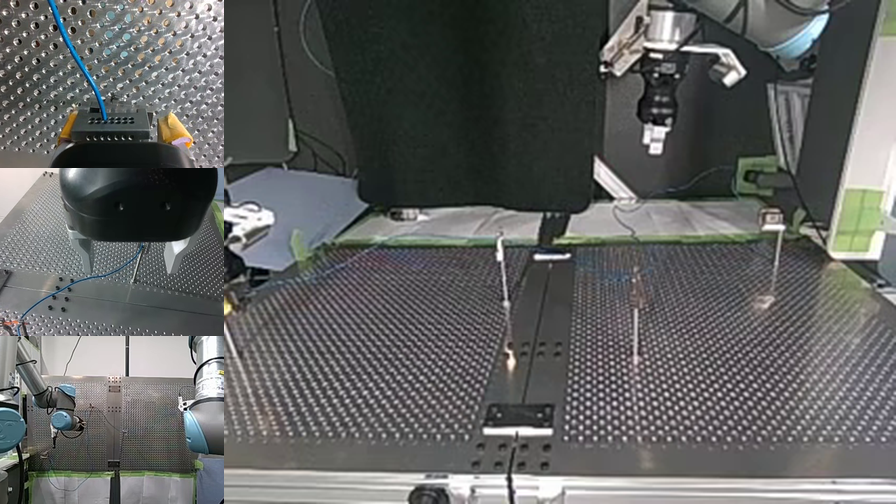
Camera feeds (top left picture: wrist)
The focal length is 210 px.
The camera sees the spot at (208, 92) at a depth of 26 centimeters.
The z-distance from the camera to the spot at (220, 63) is 24 centimeters.
The vector from the spot at (74, 80) to the spot at (223, 129) has a length of 21 centimeters.
